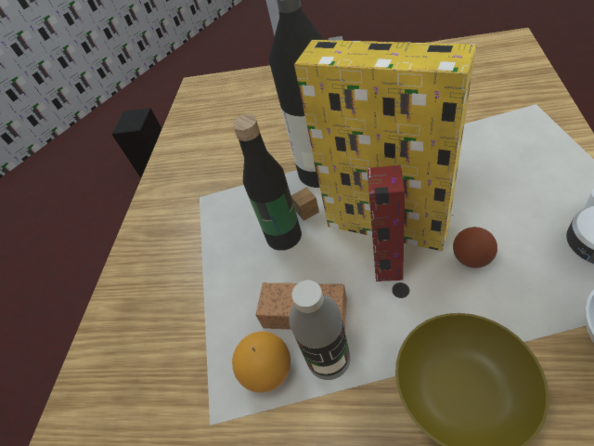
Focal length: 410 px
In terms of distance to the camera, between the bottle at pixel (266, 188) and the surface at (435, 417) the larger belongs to the bottle at pixel (266, 188).
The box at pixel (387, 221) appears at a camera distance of 48.9 centimetres.
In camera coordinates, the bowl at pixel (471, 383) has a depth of 48.2 centimetres.
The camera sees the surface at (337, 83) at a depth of 45.2 centimetres.
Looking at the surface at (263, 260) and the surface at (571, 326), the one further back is the surface at (263, 260).
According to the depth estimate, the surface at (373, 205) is 46.8 centimetres from the camera.
